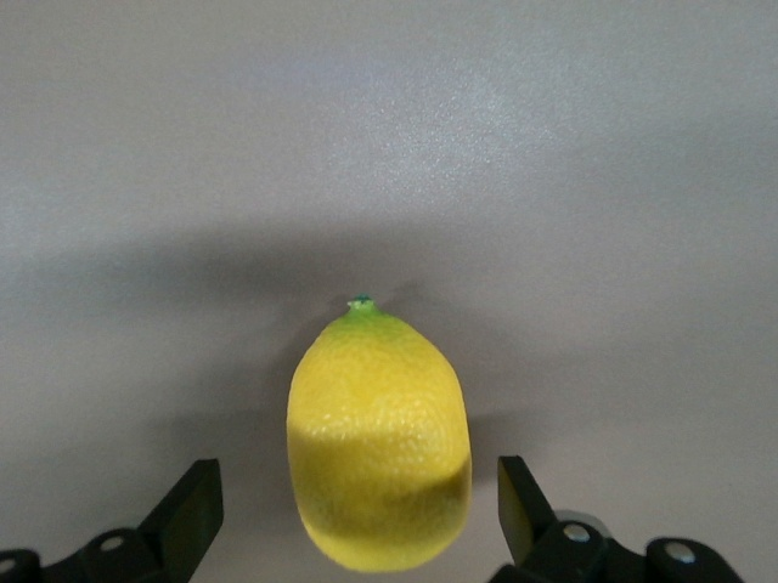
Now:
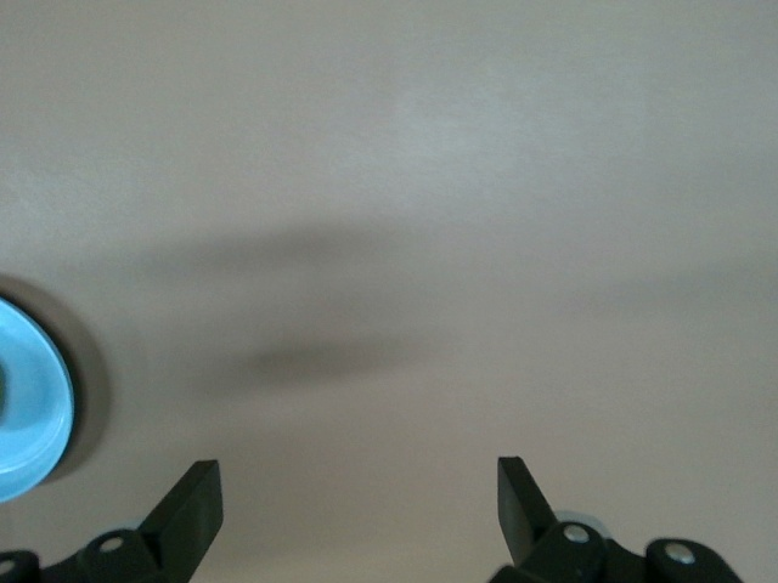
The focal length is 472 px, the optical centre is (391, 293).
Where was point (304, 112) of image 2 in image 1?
out of view
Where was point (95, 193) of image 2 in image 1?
out of view
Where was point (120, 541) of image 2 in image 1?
on the gripper
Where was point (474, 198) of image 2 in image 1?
[462, 45]
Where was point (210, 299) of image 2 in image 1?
out of view
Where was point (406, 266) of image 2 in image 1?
[317, 216]
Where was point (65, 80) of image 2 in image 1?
out of view
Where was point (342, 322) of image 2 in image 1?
[186, 351]
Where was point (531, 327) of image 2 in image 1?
[606, 338]
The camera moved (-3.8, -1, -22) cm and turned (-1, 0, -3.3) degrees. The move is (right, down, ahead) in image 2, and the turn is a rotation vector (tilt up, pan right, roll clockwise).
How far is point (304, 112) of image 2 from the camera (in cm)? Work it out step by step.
In image 1: out of view, so can't triangulate
Depth ≈ 36.4 cm
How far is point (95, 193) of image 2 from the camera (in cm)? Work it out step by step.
In image 1: out of view, so can't triangulate
Depth ≈ 37.4 cm
